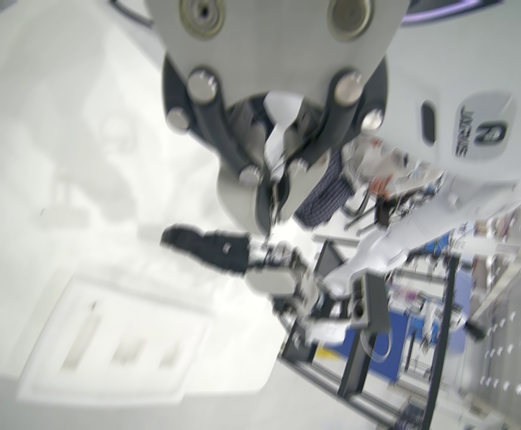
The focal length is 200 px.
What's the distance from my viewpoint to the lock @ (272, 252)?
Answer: 8.9 in, roughly.
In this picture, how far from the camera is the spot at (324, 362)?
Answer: I'd estimate 86.0 in.
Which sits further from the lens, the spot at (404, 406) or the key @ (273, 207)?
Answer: The spot at (404, 406).
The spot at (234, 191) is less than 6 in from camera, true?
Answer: yep
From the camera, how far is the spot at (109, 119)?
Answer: Estimated at 13.1 in.
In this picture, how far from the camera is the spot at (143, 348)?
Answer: About 14.5 in.
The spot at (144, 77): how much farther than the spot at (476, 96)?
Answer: About 6.8 in.
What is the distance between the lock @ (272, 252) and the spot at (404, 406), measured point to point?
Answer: Just about 268.9 in.
